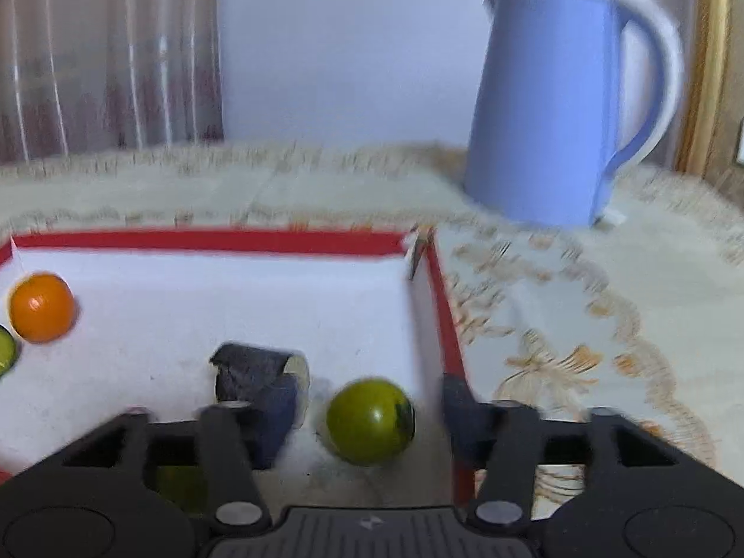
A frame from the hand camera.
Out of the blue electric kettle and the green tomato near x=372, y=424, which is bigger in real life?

the blue electric kettle

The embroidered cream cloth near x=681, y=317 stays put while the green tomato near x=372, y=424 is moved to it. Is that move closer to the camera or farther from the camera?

farther

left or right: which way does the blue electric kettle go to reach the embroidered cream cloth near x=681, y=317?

right

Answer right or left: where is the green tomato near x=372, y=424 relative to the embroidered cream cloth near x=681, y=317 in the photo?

left

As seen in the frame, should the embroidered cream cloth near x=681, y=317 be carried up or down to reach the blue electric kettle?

up

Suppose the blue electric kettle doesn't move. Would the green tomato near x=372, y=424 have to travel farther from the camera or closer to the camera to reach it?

farther

